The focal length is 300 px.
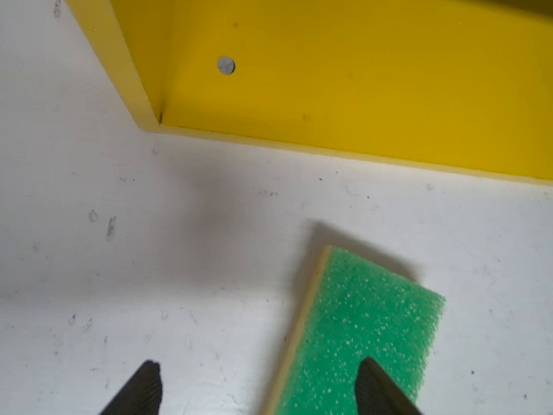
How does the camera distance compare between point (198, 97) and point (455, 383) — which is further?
point (455, 383)

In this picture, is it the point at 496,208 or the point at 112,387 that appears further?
the point at 496,208

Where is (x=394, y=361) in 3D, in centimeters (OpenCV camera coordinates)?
(6.0, 7.4, 16.0)

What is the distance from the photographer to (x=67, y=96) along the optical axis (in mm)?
151

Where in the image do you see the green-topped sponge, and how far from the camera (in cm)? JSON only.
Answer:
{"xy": [349, 346], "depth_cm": 15.5}

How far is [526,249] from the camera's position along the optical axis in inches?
8.29

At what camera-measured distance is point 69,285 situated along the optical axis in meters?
0.144

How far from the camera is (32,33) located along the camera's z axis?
0.491 feet

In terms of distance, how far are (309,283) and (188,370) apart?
0.077 m

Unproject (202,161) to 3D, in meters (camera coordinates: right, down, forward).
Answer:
(-0.042, -0.024, 0.165)

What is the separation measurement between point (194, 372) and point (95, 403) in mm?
48

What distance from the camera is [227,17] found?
0.161 m

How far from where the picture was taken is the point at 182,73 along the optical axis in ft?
0.505

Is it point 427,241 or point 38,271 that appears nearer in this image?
point 38,271

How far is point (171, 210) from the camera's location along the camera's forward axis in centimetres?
15.9

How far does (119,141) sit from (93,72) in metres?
0.039

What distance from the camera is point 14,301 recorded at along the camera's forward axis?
13.8 cm

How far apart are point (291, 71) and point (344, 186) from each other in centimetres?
6.9
